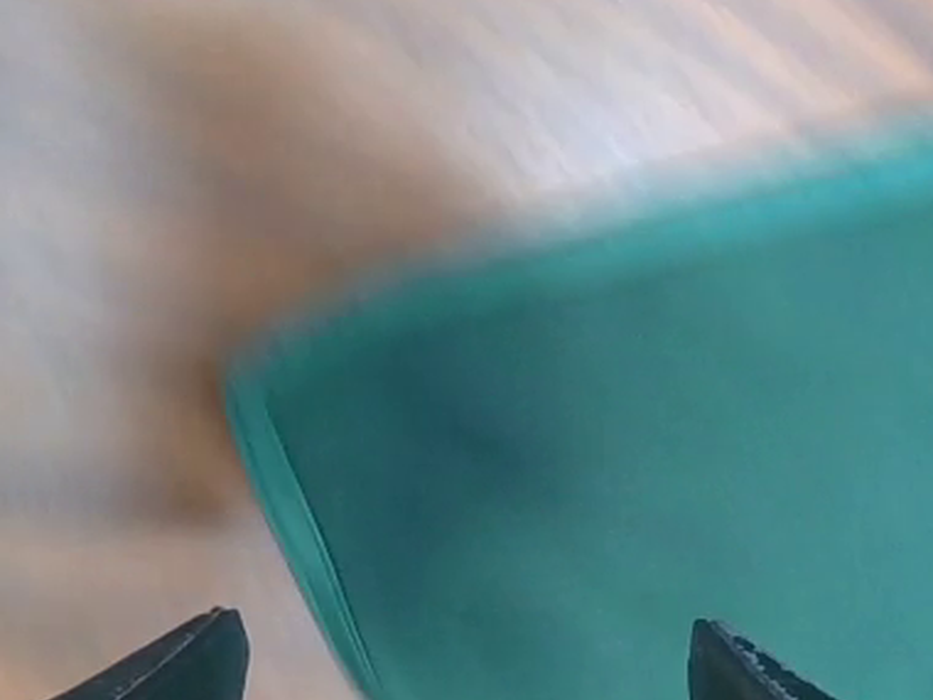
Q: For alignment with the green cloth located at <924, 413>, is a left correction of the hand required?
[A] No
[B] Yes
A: [A]
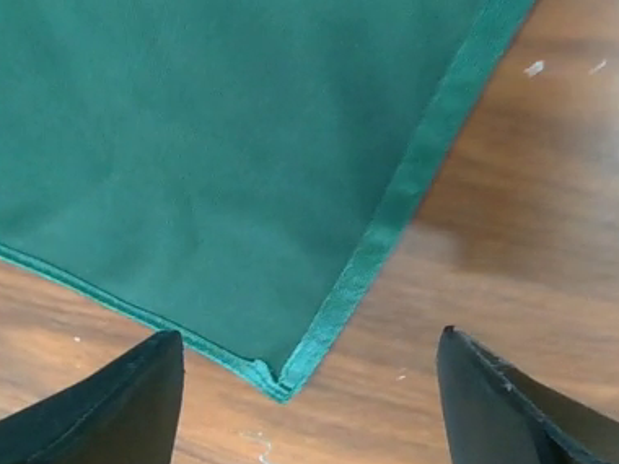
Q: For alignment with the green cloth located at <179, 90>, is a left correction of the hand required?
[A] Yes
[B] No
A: [A]
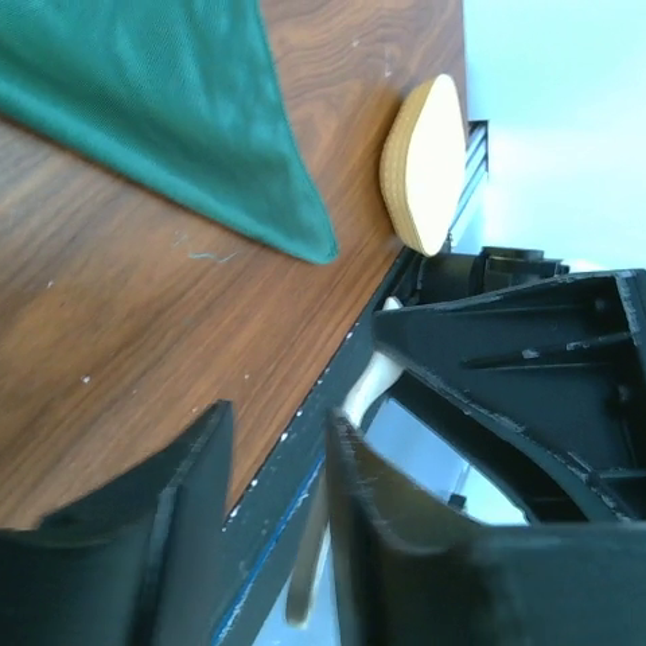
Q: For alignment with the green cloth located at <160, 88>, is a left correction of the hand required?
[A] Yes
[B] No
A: [A]
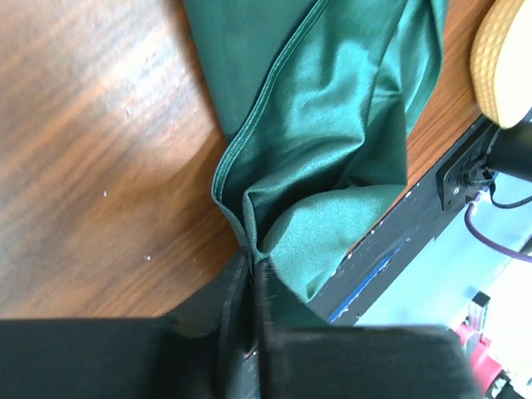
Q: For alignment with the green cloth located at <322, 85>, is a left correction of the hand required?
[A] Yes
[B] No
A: [B]
